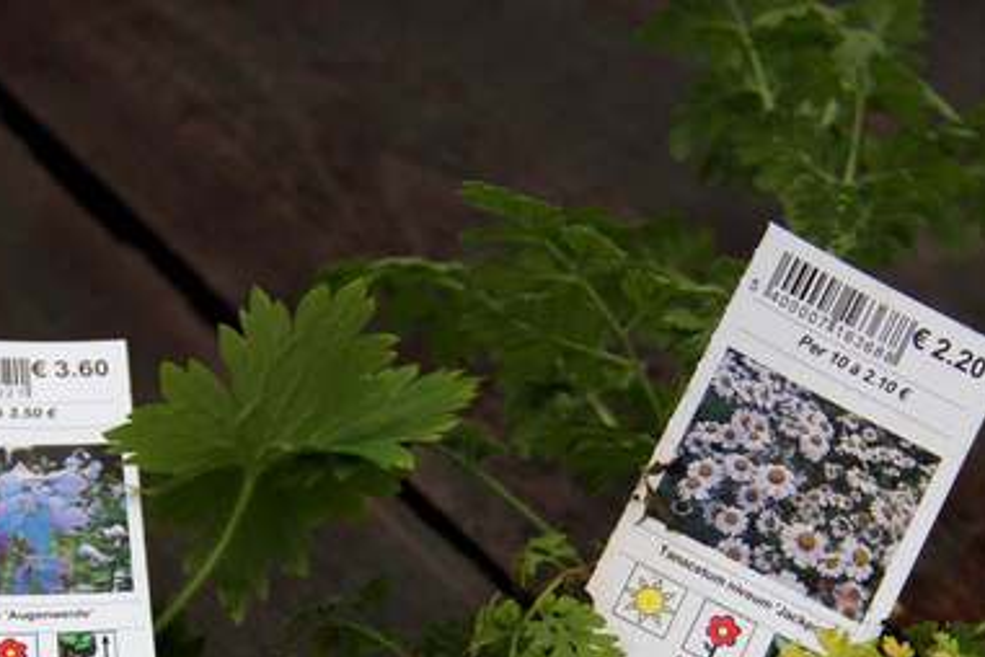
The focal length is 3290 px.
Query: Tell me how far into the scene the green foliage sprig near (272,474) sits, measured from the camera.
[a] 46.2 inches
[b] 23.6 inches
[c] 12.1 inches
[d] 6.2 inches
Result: [b] 23.6 inches
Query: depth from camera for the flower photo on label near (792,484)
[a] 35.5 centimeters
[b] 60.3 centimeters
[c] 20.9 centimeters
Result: [b] 60.3 centimeters
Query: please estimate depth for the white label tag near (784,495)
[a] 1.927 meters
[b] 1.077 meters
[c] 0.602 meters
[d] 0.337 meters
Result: [c] 0.602 meters
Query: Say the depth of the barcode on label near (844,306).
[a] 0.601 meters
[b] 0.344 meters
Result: [a] 0.601 meters
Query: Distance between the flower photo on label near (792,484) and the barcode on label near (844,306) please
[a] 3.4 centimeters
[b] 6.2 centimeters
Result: [a] 3.4 centimeters
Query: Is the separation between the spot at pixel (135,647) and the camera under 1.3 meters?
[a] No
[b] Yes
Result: [b] Yes
